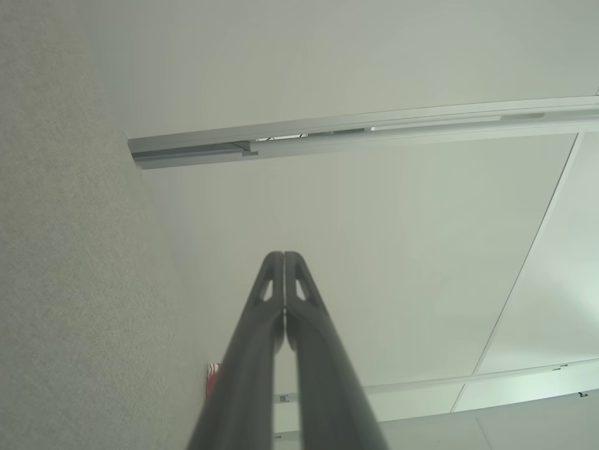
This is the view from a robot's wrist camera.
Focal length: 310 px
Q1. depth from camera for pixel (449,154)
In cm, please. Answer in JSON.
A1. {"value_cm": 55.4}

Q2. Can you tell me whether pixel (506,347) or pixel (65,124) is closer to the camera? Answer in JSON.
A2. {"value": "pixel (65,124)"}

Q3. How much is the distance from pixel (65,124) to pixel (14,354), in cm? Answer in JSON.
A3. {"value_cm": 15.7}

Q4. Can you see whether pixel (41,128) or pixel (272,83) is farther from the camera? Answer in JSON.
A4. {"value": "pixel (272,83)"}

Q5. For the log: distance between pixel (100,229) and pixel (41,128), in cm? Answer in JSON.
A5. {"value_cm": 9.1}

